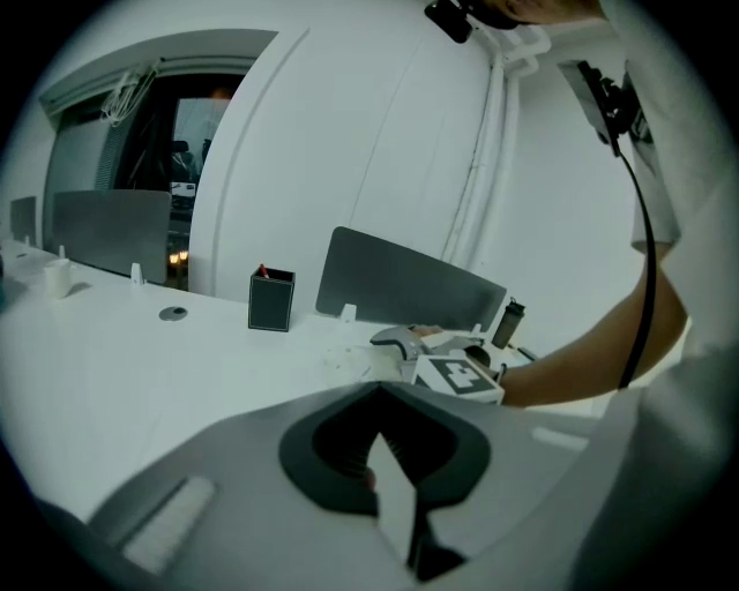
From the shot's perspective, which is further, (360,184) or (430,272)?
(360,184)

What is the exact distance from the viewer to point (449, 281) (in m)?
0.56

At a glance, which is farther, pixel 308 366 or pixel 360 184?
pixel 360 184

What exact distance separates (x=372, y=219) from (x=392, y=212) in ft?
0.30

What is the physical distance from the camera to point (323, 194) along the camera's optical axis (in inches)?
21.88

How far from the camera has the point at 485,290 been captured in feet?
2.08

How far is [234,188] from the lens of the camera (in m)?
0.43

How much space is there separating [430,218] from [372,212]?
28.5cm

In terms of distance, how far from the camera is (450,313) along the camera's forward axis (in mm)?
616

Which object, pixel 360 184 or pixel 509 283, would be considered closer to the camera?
pixel 360 184

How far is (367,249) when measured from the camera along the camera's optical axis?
439mm

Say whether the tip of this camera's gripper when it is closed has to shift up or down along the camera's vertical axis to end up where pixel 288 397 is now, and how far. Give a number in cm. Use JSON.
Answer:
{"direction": "down", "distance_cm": 9.0}

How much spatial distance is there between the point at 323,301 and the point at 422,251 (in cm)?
54.6

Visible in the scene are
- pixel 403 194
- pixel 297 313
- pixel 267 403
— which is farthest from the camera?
pixel 403 194

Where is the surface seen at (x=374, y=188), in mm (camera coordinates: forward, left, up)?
(612, -11, 416)

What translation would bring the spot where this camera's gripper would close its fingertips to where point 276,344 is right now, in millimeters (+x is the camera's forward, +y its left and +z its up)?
(198, 193, -41)

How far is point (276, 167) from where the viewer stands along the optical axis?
0.46 metres

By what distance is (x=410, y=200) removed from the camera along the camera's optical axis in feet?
2.23

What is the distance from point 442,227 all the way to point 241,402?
925 millimetres

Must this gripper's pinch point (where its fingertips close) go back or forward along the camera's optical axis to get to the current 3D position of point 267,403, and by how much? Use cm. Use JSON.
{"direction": "forward", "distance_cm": 7.9}

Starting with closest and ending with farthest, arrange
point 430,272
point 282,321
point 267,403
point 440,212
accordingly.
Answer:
point 267,403 → point 282,321 → point 430,272 → point 440,212

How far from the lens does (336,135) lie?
0.49 meters

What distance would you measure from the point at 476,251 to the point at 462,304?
0.42 meters

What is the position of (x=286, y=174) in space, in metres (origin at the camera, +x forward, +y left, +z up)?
(0.484, 0.286, 0.410)

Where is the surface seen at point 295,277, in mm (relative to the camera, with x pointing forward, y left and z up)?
(377, 175, 42)

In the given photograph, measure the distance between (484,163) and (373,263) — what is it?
79.1 centimetres

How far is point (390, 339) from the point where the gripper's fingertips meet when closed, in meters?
0.15
